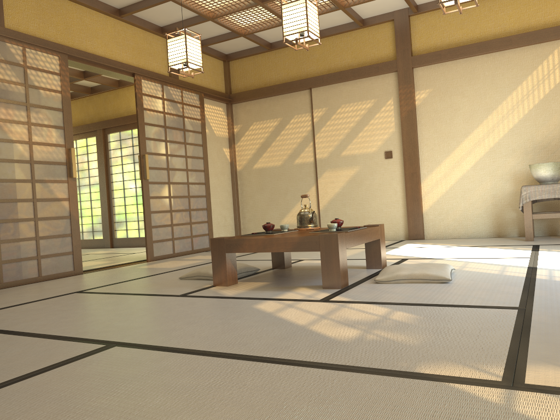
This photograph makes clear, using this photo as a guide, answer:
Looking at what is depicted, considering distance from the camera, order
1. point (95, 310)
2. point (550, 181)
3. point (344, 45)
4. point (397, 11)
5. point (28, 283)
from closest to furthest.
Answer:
point (95, 310)
point (28, 283)
point (550, 181)
point (397, 11)
point (344, 45)

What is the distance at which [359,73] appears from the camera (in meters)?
6.57

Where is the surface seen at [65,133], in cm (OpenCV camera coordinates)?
(-217, -78, 490)

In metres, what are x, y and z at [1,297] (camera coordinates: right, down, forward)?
(-2.12, 0.67, 3.69)

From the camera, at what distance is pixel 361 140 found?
6.68 metres

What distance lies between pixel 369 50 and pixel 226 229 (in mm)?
3314

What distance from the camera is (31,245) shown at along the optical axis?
4520mm

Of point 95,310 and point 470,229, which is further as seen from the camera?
point 470,229

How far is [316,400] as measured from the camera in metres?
1.34

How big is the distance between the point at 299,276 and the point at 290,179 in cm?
368

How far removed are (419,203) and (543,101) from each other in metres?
1.83

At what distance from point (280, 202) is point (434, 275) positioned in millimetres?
4447

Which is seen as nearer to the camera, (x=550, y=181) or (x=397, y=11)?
(x=550, y=181)

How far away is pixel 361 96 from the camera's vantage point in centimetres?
665

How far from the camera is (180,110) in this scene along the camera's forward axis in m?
6.51

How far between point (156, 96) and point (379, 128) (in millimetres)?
2951

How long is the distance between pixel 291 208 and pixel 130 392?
5818mm

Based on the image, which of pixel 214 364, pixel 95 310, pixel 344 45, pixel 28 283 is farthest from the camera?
pixel 344 45

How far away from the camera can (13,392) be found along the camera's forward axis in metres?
1.57

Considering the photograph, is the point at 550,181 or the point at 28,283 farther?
the point at 550,181

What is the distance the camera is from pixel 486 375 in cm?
144

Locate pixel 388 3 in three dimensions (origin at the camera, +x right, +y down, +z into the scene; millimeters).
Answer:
(1358, -2582, 6065)

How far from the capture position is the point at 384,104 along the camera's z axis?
256 inches
